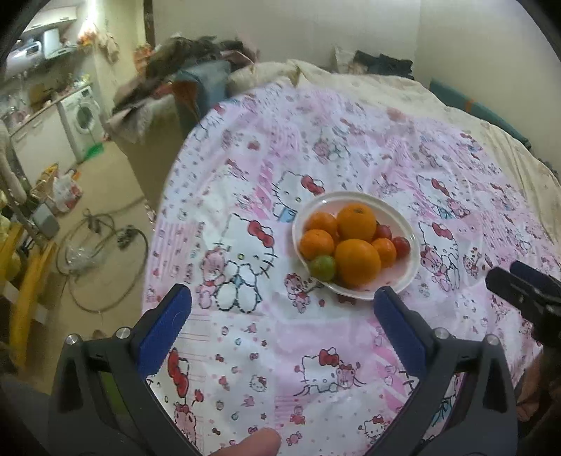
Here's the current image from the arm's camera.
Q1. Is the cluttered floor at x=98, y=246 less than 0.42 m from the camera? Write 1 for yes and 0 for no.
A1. 0

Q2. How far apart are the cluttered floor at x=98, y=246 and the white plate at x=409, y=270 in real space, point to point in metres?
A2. About 1.321 m.

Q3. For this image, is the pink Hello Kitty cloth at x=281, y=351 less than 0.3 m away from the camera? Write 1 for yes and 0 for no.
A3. 1

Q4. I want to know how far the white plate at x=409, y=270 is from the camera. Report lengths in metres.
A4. About 0.264 m.

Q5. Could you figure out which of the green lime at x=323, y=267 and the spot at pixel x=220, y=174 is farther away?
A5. The spot at pixel x=220, y=174.

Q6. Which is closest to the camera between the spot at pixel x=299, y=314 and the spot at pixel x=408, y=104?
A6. The spot at pixel x=299, y=314.

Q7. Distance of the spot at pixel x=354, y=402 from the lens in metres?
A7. About 0.159 m.

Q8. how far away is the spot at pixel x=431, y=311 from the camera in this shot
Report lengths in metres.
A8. About 0.224 m.

